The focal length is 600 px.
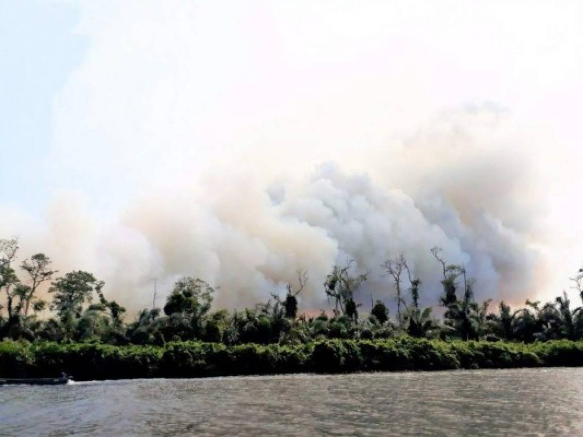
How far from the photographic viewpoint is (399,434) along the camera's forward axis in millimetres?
23141

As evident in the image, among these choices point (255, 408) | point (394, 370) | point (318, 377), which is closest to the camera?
point (255, 408)

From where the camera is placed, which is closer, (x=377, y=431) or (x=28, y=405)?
(x=377, y=431)

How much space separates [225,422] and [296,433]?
17.2 feet

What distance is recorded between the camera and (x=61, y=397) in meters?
46.5

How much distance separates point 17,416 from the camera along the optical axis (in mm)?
34062

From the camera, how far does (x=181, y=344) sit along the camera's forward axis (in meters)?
72.4

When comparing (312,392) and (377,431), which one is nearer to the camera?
(377,431)

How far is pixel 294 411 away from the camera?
32250 millimetres

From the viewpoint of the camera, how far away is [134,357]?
70562 millimetres

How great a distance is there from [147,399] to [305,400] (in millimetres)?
11798

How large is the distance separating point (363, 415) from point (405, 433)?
20.3 ft

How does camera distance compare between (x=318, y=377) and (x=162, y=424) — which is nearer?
(x=162, y=424)

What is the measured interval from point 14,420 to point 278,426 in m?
15.3

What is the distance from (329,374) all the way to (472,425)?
4652 centimetres

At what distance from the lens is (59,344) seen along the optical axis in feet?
254

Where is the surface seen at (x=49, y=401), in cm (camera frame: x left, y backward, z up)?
(1741, -4322, -1319)

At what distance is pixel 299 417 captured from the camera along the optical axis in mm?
29516

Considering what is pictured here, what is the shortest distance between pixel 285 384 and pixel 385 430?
30.7 m

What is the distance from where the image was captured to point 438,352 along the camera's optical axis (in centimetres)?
7881

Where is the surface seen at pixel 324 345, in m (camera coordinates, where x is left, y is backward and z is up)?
(-4.06, -73.62, -15.66)

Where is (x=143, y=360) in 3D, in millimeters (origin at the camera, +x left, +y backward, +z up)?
(17494, -71000, -16774)

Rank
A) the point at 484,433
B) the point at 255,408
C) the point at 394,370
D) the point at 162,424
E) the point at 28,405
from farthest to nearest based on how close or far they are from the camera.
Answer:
the point at 394,370
the point at 28,405
the point at 255,408
the point at 162,424
the point at 484,433
